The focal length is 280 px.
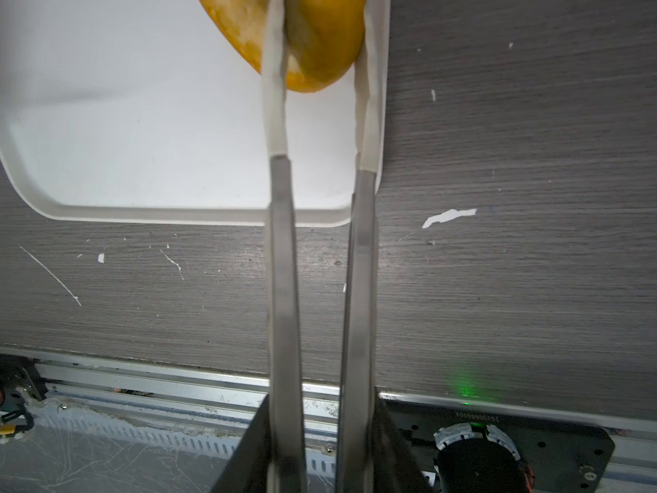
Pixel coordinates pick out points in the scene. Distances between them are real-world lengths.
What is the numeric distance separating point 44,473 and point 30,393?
0.215m

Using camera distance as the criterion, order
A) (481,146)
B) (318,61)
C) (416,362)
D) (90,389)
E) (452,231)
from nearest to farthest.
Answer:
(318,61) → (481,146) → (452,231) → (416,362) → (90,389)

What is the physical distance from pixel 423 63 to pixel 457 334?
181 millimetres

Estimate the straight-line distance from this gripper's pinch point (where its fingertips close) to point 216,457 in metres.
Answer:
0.330

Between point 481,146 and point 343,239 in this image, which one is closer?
point 481,146

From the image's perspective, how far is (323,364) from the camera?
25.4 cm

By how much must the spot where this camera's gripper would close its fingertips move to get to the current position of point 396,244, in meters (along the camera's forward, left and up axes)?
(0.109, -0.052, 0.053)

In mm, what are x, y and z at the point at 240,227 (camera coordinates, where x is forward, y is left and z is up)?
(220, 72, 14)

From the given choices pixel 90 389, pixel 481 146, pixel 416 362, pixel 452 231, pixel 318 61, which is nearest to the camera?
pixel 318 61

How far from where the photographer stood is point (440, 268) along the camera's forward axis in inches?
8.00

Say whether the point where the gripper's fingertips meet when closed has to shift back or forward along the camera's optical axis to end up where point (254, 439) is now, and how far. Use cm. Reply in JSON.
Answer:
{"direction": "back", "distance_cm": 2.3}

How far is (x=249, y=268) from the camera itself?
0.761 ft

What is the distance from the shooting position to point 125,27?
0.179 metres

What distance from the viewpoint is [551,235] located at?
183 millimetres

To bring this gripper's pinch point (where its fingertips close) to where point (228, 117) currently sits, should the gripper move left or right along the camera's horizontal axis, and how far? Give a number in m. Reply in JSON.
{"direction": "left", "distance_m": 0.065}

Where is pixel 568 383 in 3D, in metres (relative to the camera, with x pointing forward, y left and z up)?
(0.217, -0.186, -0.100)

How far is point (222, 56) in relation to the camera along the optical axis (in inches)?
6.92

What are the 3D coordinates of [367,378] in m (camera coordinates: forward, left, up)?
(0.073, -0.010, -0.033)

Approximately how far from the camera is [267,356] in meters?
0.264

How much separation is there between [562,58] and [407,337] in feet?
0.629

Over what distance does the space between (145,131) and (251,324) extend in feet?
0.556

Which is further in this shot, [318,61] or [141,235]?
[141,235]

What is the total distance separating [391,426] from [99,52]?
269 mm

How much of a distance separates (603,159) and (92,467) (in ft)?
2.180

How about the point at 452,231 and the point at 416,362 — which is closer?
the point at 452,231

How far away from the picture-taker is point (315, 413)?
0.908ft

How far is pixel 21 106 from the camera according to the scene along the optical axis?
21.2cm
